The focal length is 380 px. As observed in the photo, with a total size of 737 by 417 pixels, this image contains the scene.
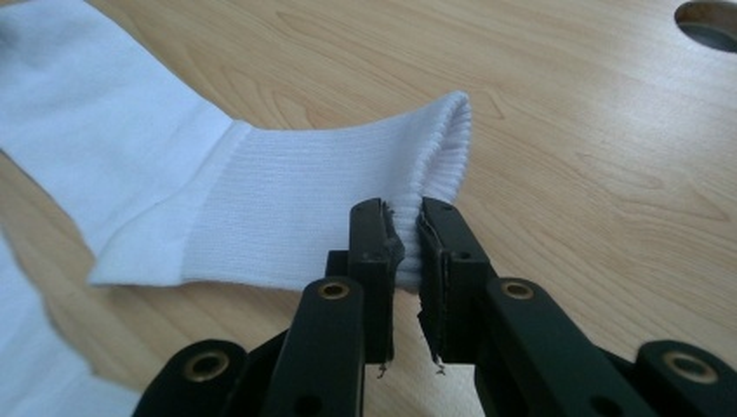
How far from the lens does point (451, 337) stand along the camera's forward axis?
75mm

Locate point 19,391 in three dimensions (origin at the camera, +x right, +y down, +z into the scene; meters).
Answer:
(-0.123, 0.065, 0.134)

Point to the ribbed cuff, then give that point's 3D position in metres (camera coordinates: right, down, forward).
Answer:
(305, 200), at (-0.022, -0.003, 0.135)

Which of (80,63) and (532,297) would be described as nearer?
(532,297)

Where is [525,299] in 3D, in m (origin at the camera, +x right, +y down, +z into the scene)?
(0.028, 0.016, 0.067)

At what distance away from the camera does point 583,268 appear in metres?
0.15

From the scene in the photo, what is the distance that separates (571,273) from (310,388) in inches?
5.09

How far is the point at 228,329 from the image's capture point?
14.1cm

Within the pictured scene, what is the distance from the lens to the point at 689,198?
0.523 ft

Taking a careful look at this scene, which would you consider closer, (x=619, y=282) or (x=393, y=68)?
(x=619, y=282)

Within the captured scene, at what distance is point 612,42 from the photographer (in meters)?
0.21

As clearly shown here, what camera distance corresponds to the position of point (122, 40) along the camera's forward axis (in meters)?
0.19

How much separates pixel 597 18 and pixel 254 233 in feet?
0.76

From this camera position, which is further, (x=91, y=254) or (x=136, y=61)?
(x=136, y=61)

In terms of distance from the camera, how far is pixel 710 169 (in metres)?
0.17

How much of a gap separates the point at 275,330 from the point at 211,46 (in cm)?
17.7

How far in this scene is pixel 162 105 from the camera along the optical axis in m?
0.18

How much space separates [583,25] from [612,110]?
0.07m
